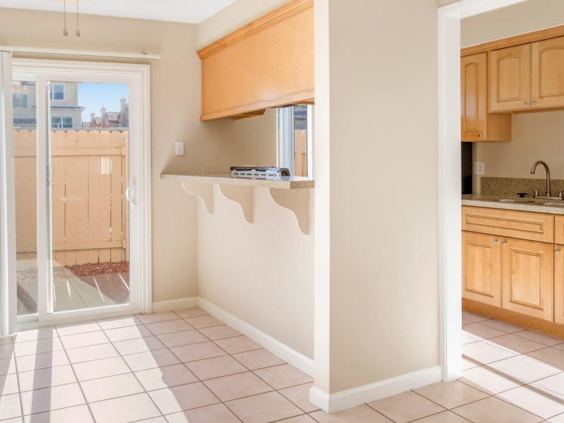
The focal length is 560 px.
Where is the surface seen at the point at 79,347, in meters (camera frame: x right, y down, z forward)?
(-1.31, 0.88, 3.63)

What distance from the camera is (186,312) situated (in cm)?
446

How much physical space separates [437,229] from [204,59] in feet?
7.77

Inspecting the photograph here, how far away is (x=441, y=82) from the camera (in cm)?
295

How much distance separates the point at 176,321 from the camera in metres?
4.21

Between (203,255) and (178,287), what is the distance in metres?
0.34

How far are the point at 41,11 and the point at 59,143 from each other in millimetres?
931

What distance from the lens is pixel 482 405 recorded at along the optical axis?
108 inches

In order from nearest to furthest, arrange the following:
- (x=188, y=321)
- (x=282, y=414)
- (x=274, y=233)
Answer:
(x=282, y=414) → (x=274, y=233) → (x=188, y=321)

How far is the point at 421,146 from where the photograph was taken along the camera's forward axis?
2.93 meters

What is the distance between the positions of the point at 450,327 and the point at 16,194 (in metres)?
3.07

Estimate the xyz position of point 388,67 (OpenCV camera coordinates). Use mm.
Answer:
(524, -708, 2782)

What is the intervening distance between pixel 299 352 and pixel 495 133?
8.28ft

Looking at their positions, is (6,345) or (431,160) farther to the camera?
(6,345)

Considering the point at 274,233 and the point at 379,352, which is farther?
the point at 274,233

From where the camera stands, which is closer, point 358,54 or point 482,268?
point 358,54

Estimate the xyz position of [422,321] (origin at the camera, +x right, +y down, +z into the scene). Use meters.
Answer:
(0.74, 0.58, 2.98)

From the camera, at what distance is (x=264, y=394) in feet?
9.48

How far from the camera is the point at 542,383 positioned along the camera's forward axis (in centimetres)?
302

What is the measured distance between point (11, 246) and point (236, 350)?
1.75 meters

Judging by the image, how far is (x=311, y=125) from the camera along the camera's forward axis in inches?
177

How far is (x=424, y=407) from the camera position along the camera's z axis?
2.72 m

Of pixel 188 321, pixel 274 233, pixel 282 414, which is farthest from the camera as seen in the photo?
pixel 188 321
